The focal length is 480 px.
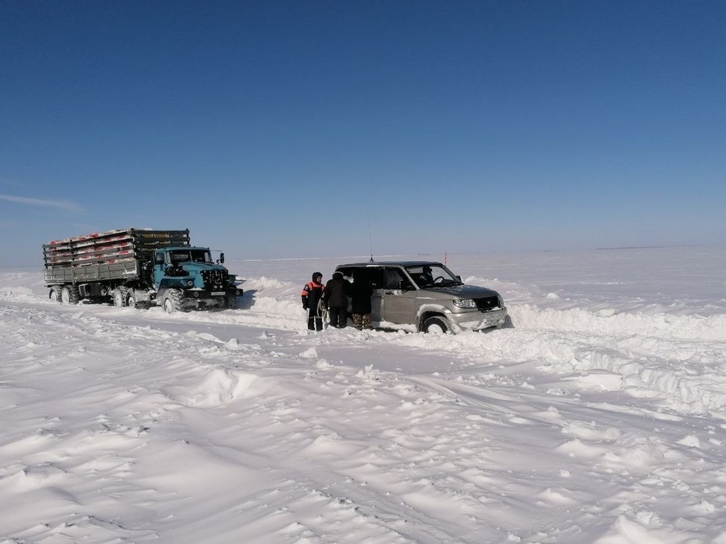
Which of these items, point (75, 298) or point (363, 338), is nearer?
point (363, 338)

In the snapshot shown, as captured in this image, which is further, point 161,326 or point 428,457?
point 161,326

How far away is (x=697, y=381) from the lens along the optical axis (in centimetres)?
638

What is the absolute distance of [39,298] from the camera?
25.5 m

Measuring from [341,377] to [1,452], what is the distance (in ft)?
11.5

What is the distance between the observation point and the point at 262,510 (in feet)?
10.7

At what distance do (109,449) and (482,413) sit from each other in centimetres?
355

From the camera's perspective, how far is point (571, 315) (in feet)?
40.6

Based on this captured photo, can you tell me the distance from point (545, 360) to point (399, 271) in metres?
4.16

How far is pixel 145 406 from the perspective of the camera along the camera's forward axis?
5.38 meters

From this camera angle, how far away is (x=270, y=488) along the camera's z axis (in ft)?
11.7

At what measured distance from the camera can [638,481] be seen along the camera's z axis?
3.44m

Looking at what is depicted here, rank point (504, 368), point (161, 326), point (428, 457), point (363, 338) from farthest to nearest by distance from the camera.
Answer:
point (161, 326), point (363, 338), point (504, 368), point (428, 457)

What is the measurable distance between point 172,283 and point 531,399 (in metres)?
14.4

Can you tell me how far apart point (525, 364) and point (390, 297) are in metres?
4.02

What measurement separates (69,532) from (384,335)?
7499 mm

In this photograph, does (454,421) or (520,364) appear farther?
(520,364)

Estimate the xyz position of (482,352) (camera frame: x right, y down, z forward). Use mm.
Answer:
(2131, 1434, 8408)

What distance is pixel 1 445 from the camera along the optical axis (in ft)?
15.4

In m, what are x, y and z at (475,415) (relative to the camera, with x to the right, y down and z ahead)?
(1.12, 1.43, 4.73)

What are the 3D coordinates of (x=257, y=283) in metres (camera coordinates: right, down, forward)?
(-4.77, 0.52, 21.77)

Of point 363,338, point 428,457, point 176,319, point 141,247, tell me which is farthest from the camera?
point 141,247

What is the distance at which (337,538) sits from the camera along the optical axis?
2852 mm
